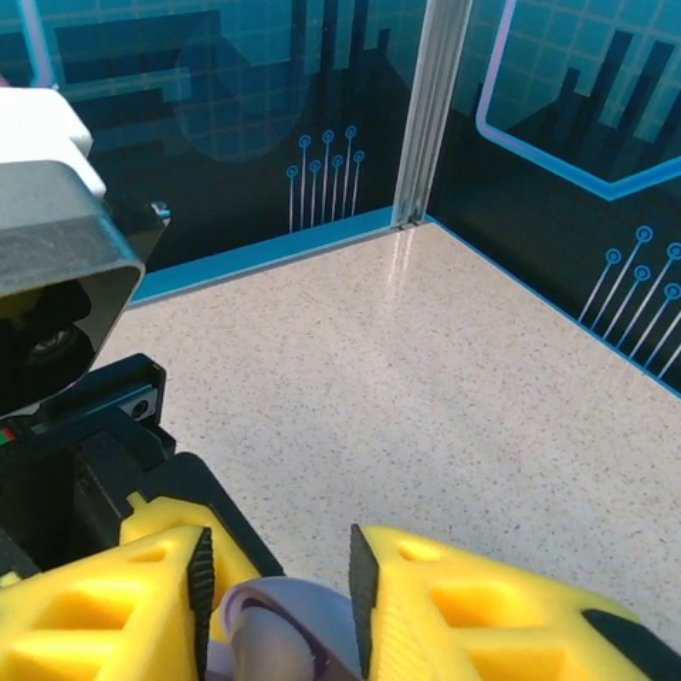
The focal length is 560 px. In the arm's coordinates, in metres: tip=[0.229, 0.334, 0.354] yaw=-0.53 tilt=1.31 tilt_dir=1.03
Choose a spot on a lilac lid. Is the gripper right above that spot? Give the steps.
Lilac lid: pixel (292, 624)
Going straight down, the gripper lands at: (279, 585)
Error right in the picture ~ 0.003 m
Error up in the picture ~ -0.007 m
Picture right, in the arm's axes = (cos(yaw), sin(yaw)) = (cos(-0.53), sin(-0.53)) = (0.863, -0.506)
Picture up, in the arm's axes = (-sin(yaw), cos(yaw)) = (0.506, 0.863)
Move = error right * picture right + error up * picture up = 0.003 * (0.863, -0.506) + (-0.007) * (0.506, 0.863) = (-0.001, -0.008) m
New position = tip + move = (0.229, 0.334) + (-0.001, -0.008) = (0.228, 0.326) m
Length of the move = sqrt((-0.001)**2 + (-0.008)**2) = 0.008 m
Lined up (within 0.02 m)? 0.008 < 0.02, so yes
